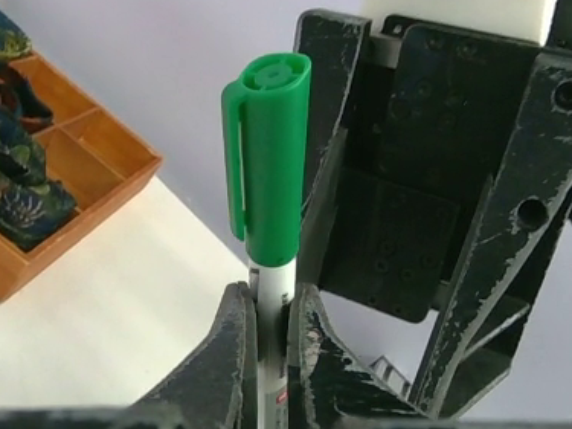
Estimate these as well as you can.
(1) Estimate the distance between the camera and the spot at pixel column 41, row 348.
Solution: The camera is 0.438 meters from the spot at pixel column 41, row 348.
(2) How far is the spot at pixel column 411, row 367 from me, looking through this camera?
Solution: It's roughly 0.752 meters from the lens.
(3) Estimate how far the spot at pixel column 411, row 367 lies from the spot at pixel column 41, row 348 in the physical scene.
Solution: My estimate is 0.471 meters.
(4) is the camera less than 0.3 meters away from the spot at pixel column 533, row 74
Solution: Yes.
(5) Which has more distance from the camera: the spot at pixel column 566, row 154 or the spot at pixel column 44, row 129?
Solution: It's the spot at pixel column 44, row 129.
